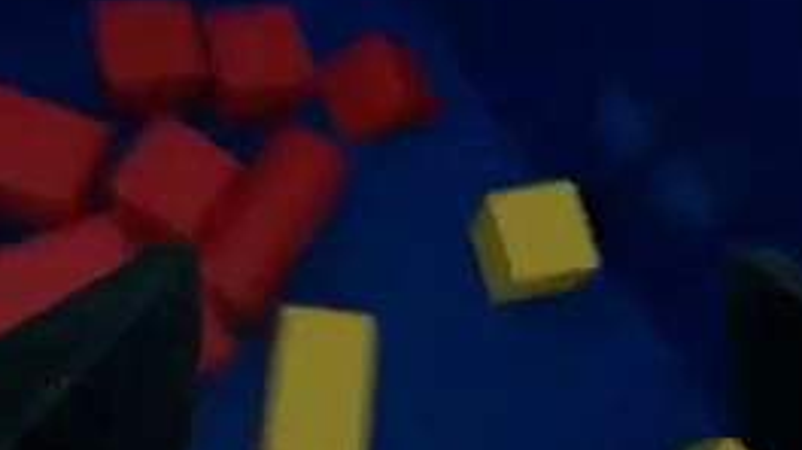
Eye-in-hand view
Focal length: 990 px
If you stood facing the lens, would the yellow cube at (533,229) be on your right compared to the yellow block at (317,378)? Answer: no
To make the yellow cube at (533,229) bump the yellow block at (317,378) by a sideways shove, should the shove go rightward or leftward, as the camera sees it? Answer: leftward
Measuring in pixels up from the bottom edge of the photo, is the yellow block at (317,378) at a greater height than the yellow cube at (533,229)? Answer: no
